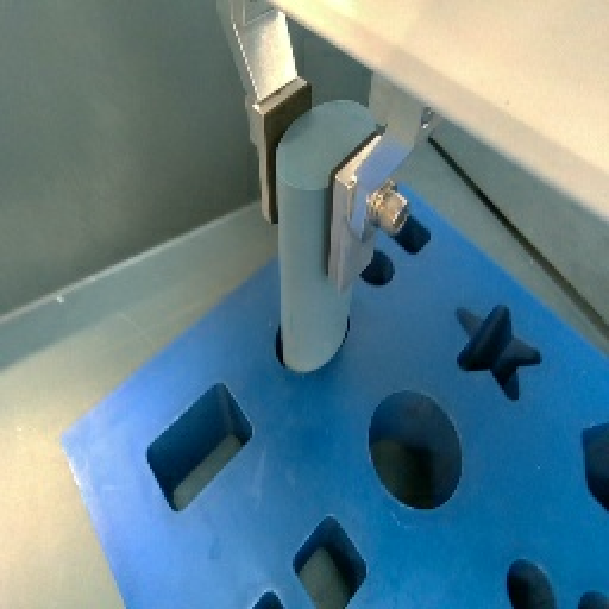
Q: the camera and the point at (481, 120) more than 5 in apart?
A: No
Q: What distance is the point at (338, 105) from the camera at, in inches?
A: I'd say 5.4 in.
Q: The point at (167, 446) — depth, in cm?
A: The depth is 17.8 cm.
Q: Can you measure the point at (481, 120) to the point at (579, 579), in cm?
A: Estimated: 15.5 cm.
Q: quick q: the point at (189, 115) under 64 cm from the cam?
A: Yes
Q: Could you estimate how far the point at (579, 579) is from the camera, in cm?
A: 14.8 cm, roughly.
